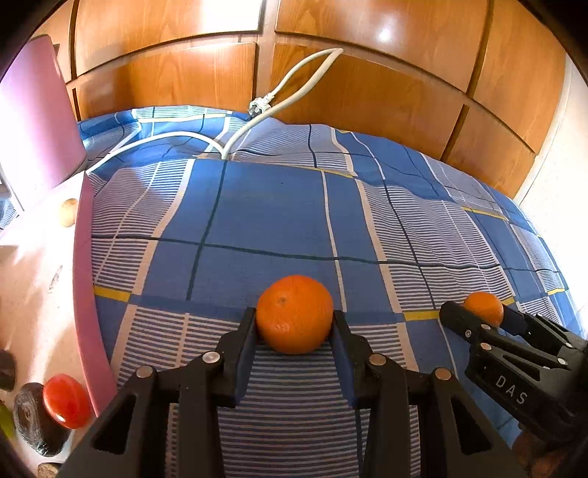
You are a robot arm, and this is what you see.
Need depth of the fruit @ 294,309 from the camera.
99 millimeters
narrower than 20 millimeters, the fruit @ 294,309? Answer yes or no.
no
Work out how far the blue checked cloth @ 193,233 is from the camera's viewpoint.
154 millimeters
